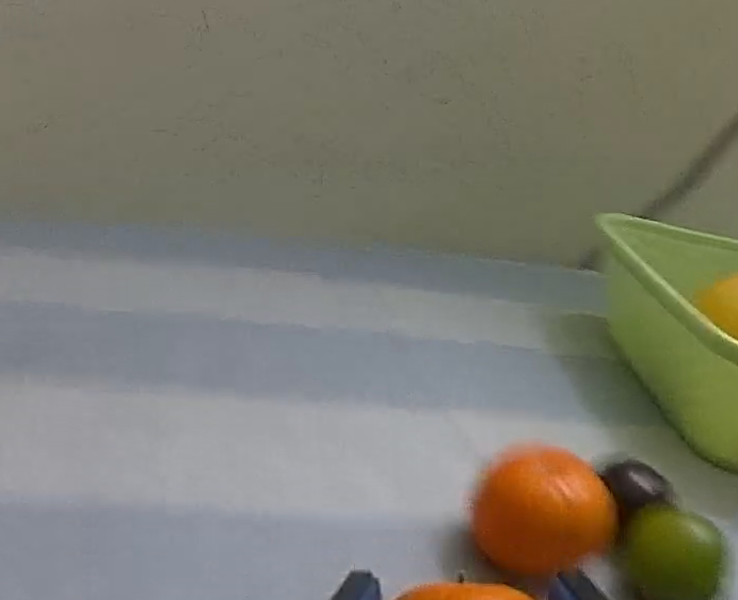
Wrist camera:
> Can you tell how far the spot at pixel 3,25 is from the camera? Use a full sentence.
The spot at pixel 3,25 lies at roughly 36cm from the camera.
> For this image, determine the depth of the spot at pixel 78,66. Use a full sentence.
In this image, the depth of the spot at pixel 78,66 is roughly 38cm.
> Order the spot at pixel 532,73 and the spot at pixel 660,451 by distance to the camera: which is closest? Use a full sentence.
The nearer to the camera, of the spot at pixel 532,73 and the spot at pixel 660,451, is the spot at pixel 660,451.
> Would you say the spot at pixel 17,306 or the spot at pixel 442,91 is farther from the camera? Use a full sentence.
In terms of distance to the camera, between the spot at pixel 17,306 and the spot at pixel 442,91 the larger belongs to the spot at pixel 442,91.
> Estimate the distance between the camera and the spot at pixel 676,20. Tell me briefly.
The depth of the spot at pixel 676,20 is 42cm.
